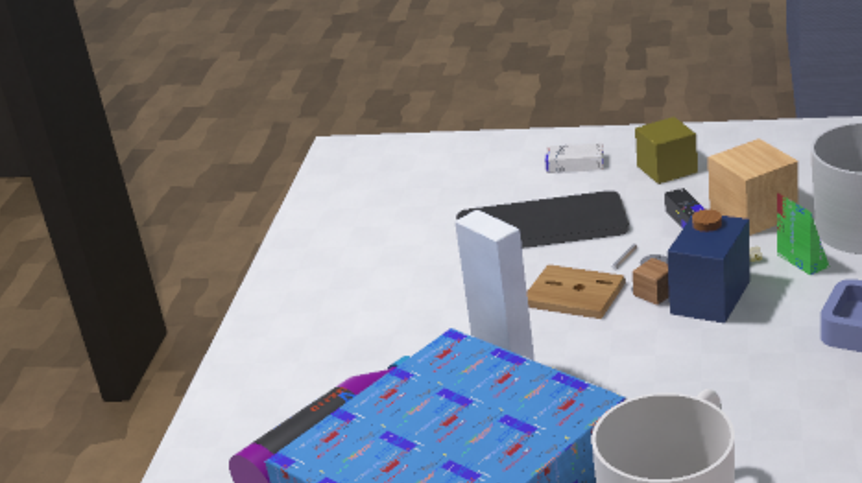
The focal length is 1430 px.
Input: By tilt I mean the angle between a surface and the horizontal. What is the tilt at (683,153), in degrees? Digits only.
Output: 90
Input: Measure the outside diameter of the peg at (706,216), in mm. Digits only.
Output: 23
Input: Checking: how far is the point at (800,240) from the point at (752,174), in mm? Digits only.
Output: 80
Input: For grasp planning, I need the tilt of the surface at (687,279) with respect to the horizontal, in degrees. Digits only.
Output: 90
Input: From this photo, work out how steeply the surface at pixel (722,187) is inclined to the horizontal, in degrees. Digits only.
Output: 90
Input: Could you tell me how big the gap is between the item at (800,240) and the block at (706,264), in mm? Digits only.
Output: 43
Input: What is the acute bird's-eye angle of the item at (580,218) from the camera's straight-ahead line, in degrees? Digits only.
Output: 88
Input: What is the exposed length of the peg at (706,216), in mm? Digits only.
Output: 7
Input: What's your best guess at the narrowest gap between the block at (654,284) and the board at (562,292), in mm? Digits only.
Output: 14
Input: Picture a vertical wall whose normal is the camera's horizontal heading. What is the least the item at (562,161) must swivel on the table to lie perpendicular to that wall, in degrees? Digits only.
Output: 79
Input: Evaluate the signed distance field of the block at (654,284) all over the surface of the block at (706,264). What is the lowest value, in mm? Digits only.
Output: 5
